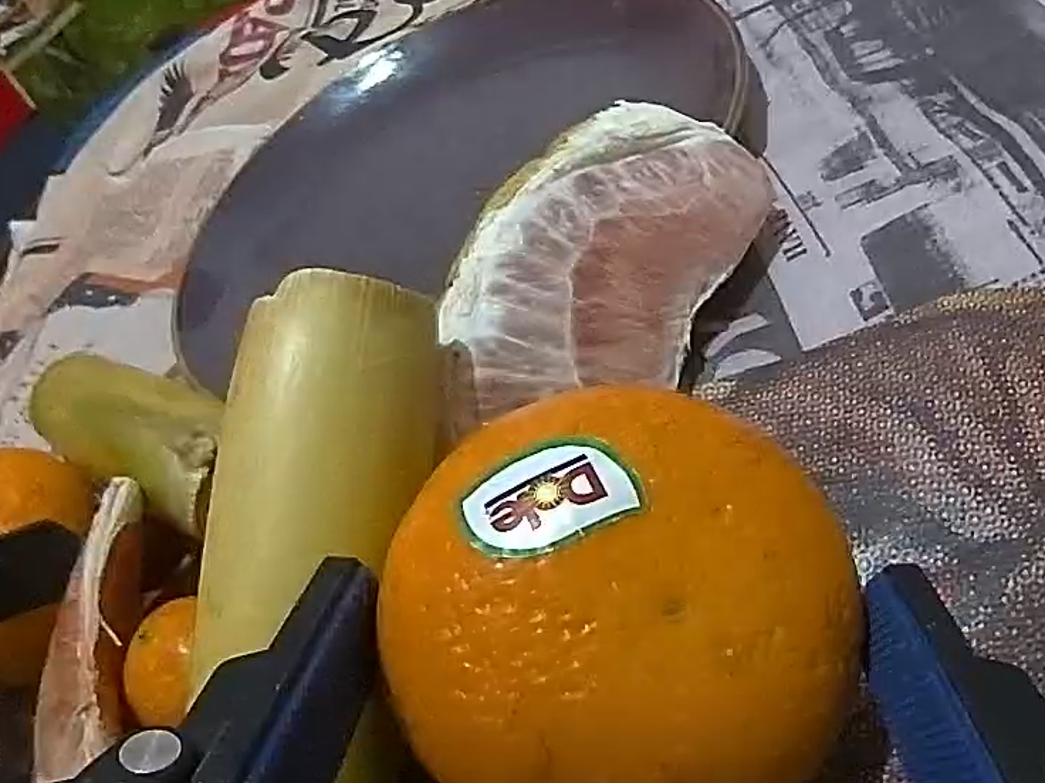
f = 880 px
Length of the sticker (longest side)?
Approx. 19mm.
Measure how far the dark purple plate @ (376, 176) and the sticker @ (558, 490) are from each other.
Approx. 217mm.
